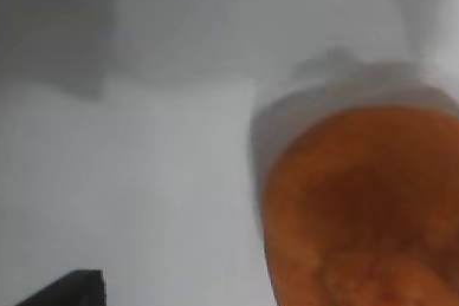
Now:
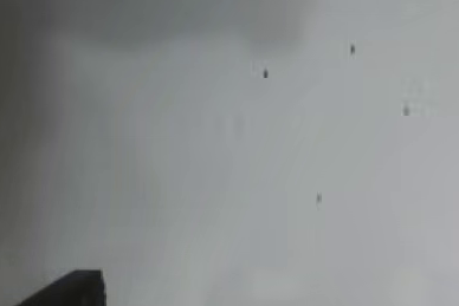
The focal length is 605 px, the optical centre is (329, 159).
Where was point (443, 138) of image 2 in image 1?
out of view
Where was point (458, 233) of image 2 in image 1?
out of view
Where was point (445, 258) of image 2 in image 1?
out of view
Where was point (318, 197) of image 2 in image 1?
out of view
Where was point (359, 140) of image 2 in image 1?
out of view
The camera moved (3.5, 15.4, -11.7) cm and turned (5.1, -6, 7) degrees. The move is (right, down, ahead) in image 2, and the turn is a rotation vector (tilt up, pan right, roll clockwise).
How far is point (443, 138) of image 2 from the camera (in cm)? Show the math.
Match in image 1: out of view, so can't triangulate
Estimated depth ≈ 33.0 cm
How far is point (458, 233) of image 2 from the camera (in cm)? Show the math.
Match in image 1: out of view, so can't triangulate
Estimated depth ≈ 33.6 cm
